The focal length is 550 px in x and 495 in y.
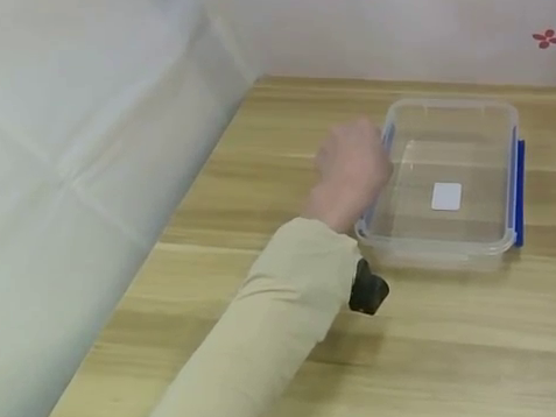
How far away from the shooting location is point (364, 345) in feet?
1.64

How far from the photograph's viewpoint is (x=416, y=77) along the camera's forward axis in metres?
0.71

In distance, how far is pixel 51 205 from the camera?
0.56 metres

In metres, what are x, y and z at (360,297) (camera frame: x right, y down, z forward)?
(0.063, 0.076, 0.439)

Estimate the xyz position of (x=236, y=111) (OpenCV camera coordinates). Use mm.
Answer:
(-54, -143, 762)

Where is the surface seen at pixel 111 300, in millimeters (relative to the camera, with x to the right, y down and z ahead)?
(-145, 90, 605)

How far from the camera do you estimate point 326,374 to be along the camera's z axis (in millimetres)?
493

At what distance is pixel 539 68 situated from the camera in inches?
24.58

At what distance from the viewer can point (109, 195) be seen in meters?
0.61

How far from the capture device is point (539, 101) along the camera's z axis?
2.135 feet

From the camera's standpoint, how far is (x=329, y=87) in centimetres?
76.9

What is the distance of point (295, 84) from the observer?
2.549 feet
